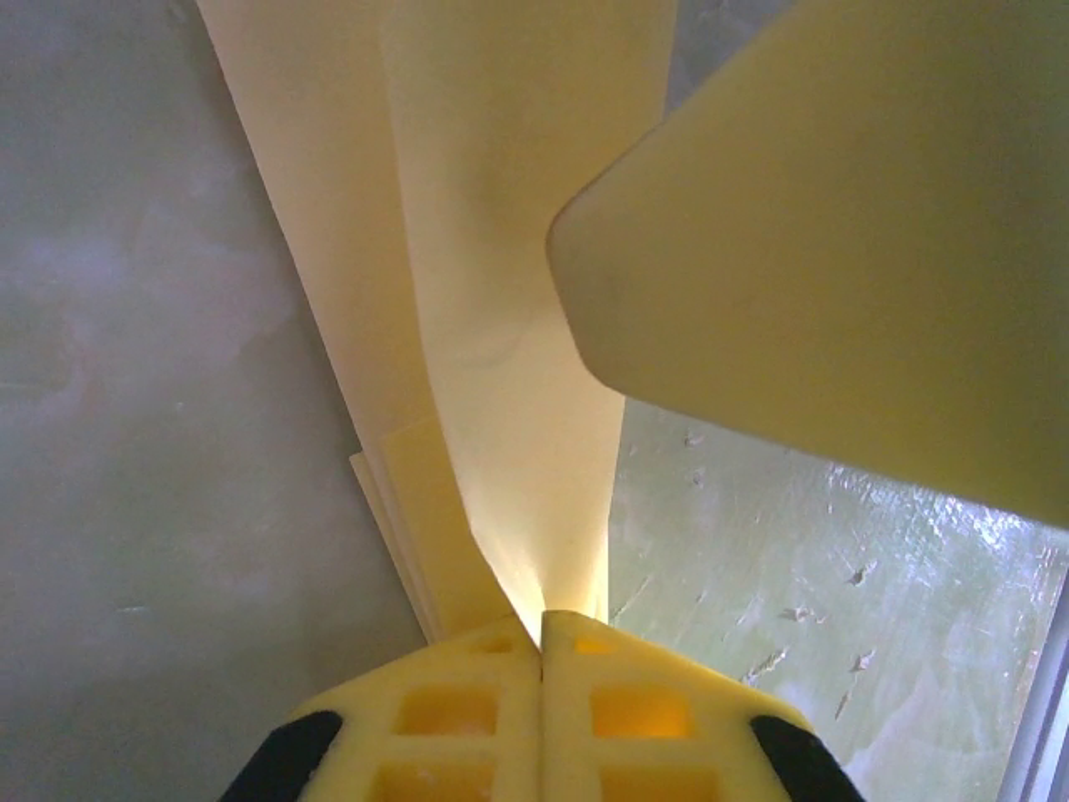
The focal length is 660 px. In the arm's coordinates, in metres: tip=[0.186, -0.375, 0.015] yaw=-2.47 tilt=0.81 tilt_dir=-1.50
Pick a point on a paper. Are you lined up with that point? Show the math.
Paper: pixel (503, 251)
Going straight down, the gripper lands at: (542, 605)
Error right in the picture ≈ -0.009 m
Error up in the picture ≈ 0.052 m
Picture right, in the arm's axes = (cos(yaw), sin(yaw)) = (cos(-2.47), sin(-2.47)) = (-0.783, -0.622)
Picture up, in the arm's axes = (-sin(yaw), cos(yaw)) = (0.622, -0.783)
Move = error right × picture right + error up × picture up = -0.009 × (-0.783, -0.622) + 0.052 × (0.622, -0.783) = (0.039, -0.035) m
New position = tip + move = (0.186, -0.375) + (0.039, -0.035) = (0.225, -0.410) m
Length of the move = √(0.039² + (-0.035)²) = 0.052 m
Lined up (within 0.02 m)? 0.052 ≥ 0.02, so no
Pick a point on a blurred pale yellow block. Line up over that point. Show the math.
Blurred pale yellow block: pixel (835, 251)
Going straight down, the gripper lands at: (542, 605)
Error right in the picture ≈ -0.018 m (measured in the arm's xy plane; from this camera angle, the point appears right of the landing spot)
Error up in the picture ≈ 0.030 m
Picture right, in the arm's axes = (cos(yaw), sin(yaw)) = (cos(-2.47), sin(-2.47)) = (-0.783, -0.622)
Picture up, in the arm's axes = (-sin(yaw), cos(yaw)) = (0.622, -0.783)
Move = error right × picture right + error up × picture up = -0.018 × (-0.783, -0.622) + 0.030 × (0.622, -0.783) = (0.033, -0.012) m
New position = tip + move = (0.186, -0.375) + (0.033, -0.012) = (0.219, -0.387) m
Length of the move = √(0.033² + (-0.012)²) = 0.035 m
Lined up before moving (within 0.02 m)? 0.035 ≥ 0.02, so no
